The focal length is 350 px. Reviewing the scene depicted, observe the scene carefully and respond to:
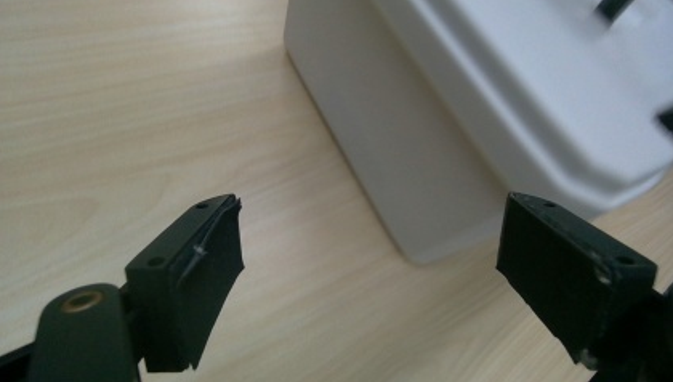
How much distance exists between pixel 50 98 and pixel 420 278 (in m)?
0.267

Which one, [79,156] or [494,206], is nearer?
[494,206]

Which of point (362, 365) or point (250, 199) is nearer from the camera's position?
point (362, 365)

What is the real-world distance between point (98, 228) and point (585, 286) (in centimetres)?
22.4

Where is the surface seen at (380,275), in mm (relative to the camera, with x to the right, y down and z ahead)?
(29, 56, 232)

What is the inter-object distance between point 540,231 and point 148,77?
260 millimetres

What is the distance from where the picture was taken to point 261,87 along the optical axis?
0.269 metres

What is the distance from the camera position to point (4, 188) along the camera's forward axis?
19.0 cm

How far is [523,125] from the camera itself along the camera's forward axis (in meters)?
0.135

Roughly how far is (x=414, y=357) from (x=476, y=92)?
161 millimetres

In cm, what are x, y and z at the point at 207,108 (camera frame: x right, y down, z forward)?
(-9.2, -5.9, 24.8)

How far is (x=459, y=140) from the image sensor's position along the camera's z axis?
0.162 m

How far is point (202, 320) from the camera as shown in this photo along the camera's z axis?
0.075 metres

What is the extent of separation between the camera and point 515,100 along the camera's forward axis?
135 millimetres

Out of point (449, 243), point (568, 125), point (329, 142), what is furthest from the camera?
point (329, 142)

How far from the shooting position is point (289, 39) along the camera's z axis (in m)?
0.272

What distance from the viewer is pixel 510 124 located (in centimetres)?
13.5

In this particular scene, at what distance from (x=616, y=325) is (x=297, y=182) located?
199mm

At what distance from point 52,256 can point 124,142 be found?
77mm

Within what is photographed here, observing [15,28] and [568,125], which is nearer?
[568,125]

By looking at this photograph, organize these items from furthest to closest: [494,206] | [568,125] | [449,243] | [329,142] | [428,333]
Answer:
1. [329,142]
2. [428,333]
3. [449,243]
4. [494,206]
5. [568,125]

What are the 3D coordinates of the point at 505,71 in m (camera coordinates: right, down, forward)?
(0.066, -0.046, 0.135)

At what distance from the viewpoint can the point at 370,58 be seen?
194mm
